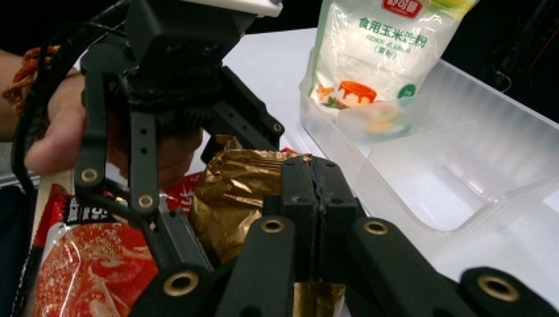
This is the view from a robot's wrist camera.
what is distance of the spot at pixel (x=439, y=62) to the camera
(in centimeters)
30.9 centimeters
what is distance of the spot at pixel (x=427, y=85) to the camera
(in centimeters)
32.7 centimeters
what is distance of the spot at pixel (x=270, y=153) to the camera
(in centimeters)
12.2 centimeters
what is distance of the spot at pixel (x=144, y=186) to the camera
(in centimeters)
11.6 centimeters
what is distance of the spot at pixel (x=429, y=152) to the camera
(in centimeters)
28.1 centimeters
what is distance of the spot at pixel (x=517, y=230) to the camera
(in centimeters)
26.3 centimeters
